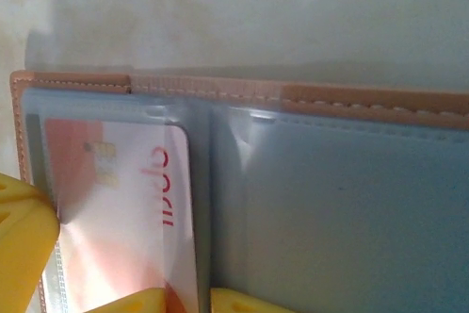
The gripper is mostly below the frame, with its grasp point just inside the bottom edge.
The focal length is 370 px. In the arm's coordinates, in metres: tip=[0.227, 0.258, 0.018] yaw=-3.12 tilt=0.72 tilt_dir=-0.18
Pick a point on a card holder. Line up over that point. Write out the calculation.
Card holder: at (341, 195)
Where the gripper would land: (188, 306)
Gap right in the picture ≈ 0.032 m
Gap up in the picture ≈ 0.036 m
Picture right, in the arm's axes = (cos(yaw), sin(yaw)) = (cos(-3.12), sin(-3.12)) = (-1.000, -0.022)
Picture up, in the arm's axes = (-sin(yaw), cos(yaw)) = (0.022, -1.000)
Move = gap right × picture right + gap up × picture up = 0.032 × (-1.000, -0.022) + 0.036 × (0.022, -1.000) = (-0.031, -0.037) m
New position = tip + move = (0.227, 0.258) + (-0.031, -0.037) = (0.196, 0.221) m
Distance to move = √((-0.031)² + (-0.037)²) = 0.048 m
Lined up to begin with (within 0.02 m)? 0.048 ≥ 0.02, so no
